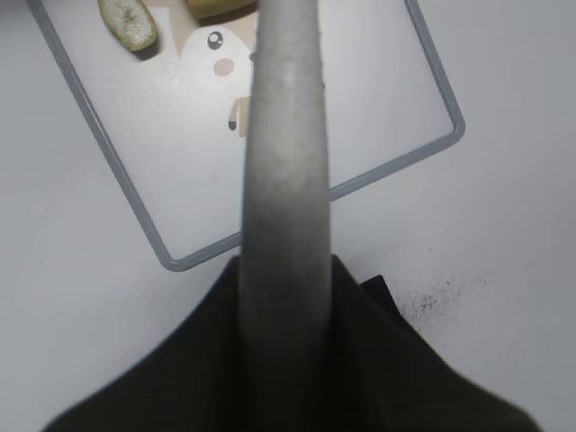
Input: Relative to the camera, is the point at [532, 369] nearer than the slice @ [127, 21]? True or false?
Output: False
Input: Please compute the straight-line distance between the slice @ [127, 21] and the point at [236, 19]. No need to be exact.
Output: 0.06 metres
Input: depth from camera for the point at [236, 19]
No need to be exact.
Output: 0.28 metres
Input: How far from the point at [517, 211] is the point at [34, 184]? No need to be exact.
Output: 0.33 metres
